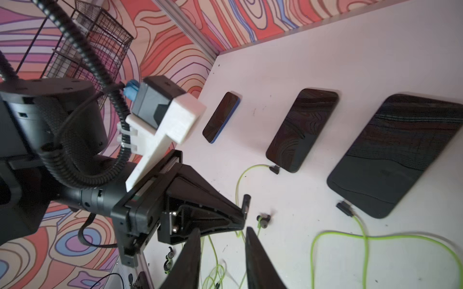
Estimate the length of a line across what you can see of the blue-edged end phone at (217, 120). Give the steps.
Physical size ≈ 14.9 cm
Edge pixels: (206, 139), (234, 94)
Size in pixels = √((234 - 206)² + (139 - 94)²) = 53 px
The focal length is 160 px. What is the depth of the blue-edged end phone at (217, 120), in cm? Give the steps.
Depth = focal length · physical size / size in pixels = 160 · 14.9 / 53 = 45.0 cm
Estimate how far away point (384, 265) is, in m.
0.182
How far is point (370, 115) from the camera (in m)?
0.241
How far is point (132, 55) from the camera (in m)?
0.542
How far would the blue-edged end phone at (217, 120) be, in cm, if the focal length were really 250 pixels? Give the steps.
Depth = focal length · physical size / size in pixels = 250 · 14.9 / 53 = 70.3 cm
